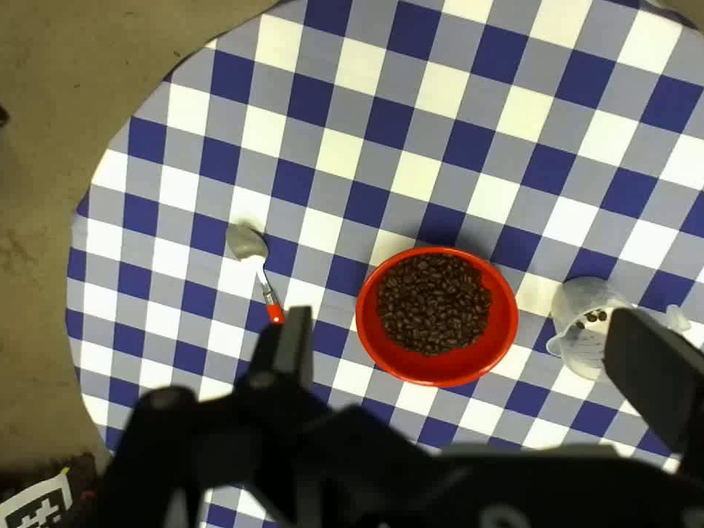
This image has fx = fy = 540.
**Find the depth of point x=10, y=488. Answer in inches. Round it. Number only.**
78

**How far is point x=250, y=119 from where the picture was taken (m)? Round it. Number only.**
0.55

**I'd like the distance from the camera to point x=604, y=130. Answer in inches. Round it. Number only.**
20

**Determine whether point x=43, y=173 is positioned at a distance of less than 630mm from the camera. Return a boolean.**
False

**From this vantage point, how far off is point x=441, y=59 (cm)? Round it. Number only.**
50

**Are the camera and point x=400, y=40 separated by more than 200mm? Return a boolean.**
True

